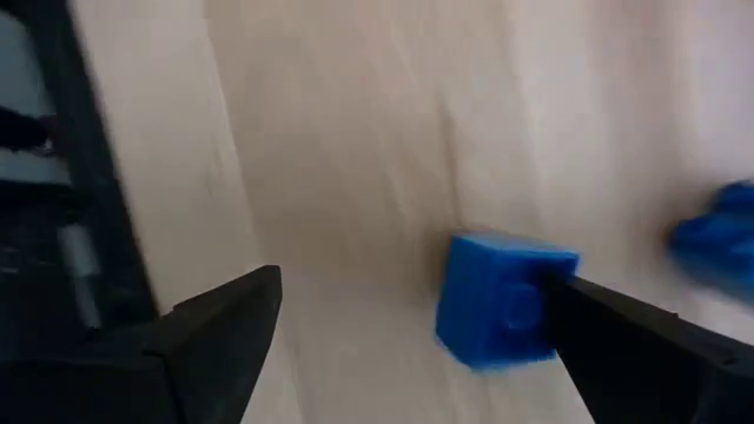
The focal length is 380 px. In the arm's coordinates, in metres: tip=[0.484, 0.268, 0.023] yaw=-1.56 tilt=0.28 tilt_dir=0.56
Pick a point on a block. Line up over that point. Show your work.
Block: at (504, 293)
Going straight down, the gripper lands at: (421, 261)
Error right in the picture ≈ 0.023 m
Error up in the picture ≈ -0.001 m
Picture right, in the arm's axes = (cos(yaw), sin(yaw)) = (cos(-1.56), sin(-1.56)) = (0.011, -1.000)
Picture up, in the arm's axes = (-sin(yaw), cos(yaw)) = (1.000, 0.011)
Move = error right · picture right + error up · picture up = 0.023 · (0.011, -1.000) + (-0.001) · (1.000, 0.011) = (-0.001, -0.023) m
New position = tip + move = (0.484, 0.268) + (-0.001, -0.023) = (0.483, 0.245) m
Length of the move = √((-0.001)² + (-0.023)²) = 0.023 m
Lined up to begin with (within 0.02 m)? 0.023 ≥ 0.02, so no
